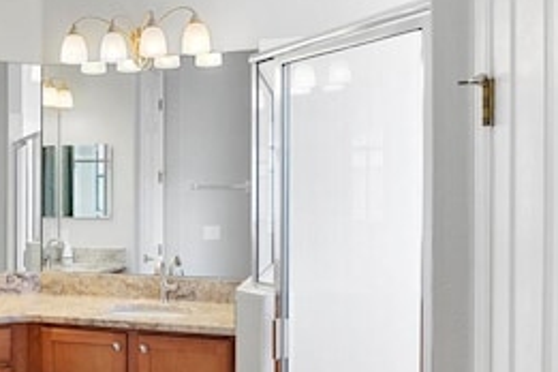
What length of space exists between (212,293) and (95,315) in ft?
2.05

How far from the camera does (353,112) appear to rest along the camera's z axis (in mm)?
2207

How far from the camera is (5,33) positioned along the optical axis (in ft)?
11.4

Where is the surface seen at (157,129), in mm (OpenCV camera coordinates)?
(-607, -280, 3423)

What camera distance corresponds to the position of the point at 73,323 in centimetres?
286

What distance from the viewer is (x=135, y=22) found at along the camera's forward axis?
11.5ft

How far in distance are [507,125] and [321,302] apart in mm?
1238

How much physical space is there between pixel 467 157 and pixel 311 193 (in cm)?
97

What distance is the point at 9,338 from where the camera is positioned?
2.83 m

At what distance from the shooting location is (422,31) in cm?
180

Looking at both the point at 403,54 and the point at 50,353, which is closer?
the point at 403,54

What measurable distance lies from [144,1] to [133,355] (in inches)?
70.4

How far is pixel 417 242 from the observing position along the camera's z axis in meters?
2.06

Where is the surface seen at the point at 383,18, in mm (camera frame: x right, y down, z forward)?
(248, -418, 1848)

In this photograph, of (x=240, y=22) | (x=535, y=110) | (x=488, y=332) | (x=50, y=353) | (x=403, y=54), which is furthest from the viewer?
(x=240, y=22)

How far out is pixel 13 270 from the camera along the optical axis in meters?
3.39

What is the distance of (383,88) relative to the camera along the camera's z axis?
6.95 feet

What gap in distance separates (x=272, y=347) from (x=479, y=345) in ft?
3.65

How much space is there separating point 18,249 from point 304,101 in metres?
1.85

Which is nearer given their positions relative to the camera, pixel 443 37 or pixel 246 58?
pixel 443 37

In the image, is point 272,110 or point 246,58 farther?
point 246,58

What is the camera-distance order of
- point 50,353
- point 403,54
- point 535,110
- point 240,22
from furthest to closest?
point 240,22 > point 50,353 > point 403,54 > point 535,110

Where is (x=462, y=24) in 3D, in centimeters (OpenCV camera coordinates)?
(33, -30, 140)
